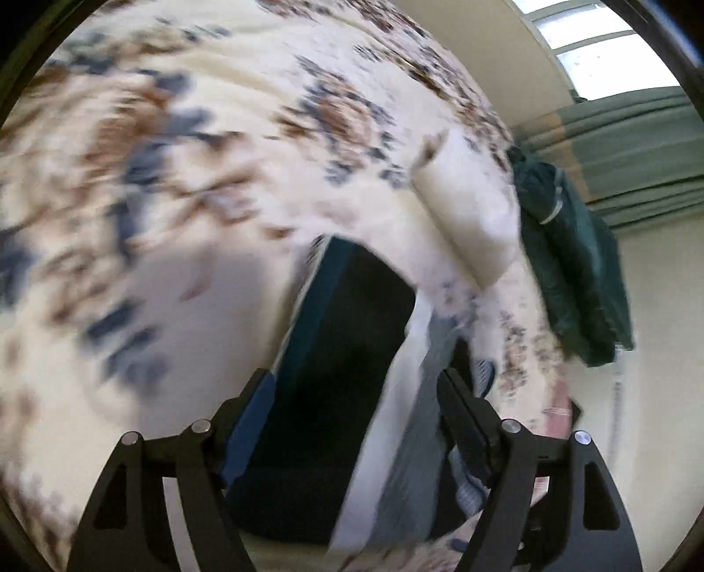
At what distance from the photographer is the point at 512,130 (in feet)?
3.612

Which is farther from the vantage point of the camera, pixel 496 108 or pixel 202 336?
pixel 496 108

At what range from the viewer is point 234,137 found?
0.218m

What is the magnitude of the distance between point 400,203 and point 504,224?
26.3cm

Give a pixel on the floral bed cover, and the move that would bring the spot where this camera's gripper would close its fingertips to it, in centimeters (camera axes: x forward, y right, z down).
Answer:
[175, 177], offset (4.8, -15.4, -14.0)

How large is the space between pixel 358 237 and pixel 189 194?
0.605 ft

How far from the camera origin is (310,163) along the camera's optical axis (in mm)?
273

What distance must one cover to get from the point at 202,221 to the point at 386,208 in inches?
9.10

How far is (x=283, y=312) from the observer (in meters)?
0.229

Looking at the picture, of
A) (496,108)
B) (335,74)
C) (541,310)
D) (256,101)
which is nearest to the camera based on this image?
(256,101)

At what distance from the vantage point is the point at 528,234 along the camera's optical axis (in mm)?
673

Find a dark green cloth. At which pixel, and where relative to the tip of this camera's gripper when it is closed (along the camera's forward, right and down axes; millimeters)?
[573, 264], offset (499, 687, -142)

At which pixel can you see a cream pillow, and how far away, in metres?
(466, 219), 0.411 metres

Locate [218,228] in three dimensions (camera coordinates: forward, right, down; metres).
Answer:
(0.202, -0.113, -0.059)

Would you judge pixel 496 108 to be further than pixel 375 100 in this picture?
Yes

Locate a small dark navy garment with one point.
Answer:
(348, 375)

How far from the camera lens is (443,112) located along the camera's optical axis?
0.512m

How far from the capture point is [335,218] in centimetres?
28.1

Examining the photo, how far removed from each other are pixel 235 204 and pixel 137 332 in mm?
137

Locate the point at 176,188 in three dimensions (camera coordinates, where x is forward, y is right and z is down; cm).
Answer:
(17.9, -15.0, -9.3)

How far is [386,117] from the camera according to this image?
0.373 meters
